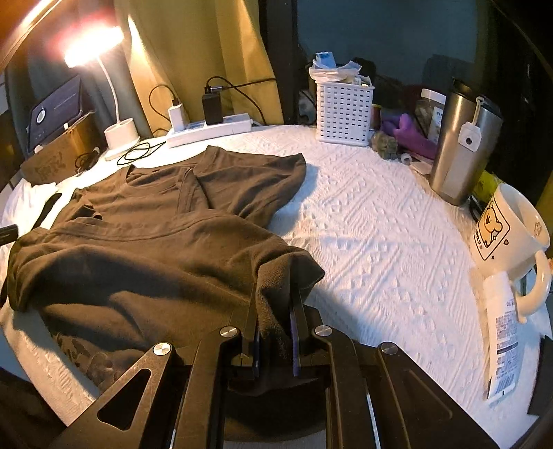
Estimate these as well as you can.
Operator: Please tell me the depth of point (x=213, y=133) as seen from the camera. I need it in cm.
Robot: about 39.1 cm
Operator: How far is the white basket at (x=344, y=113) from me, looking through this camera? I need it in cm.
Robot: about 29.7 cm
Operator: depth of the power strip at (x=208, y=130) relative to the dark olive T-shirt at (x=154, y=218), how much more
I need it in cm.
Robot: about 16.0 cm
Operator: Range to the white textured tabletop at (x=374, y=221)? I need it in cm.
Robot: about 20.9 cm
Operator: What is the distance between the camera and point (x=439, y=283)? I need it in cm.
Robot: about 15.0 cm
